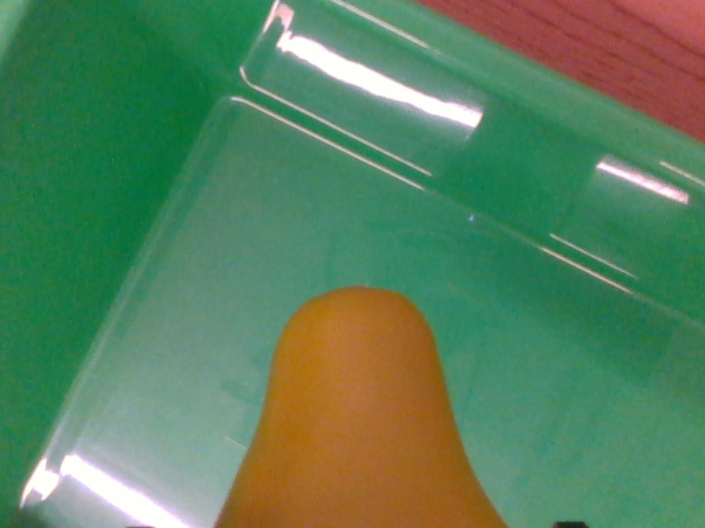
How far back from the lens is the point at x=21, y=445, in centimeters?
Roughly 33.6 centimeters from the viewpoint.
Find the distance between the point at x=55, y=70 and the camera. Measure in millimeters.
About 240 millimeters.
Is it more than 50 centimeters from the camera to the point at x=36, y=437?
No.
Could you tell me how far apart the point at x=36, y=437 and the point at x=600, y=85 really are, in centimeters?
Roughly 26.8 centimeters in a straight line.
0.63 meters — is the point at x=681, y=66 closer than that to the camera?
Yes.
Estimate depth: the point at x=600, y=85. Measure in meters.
Depth: 0.337 meters.
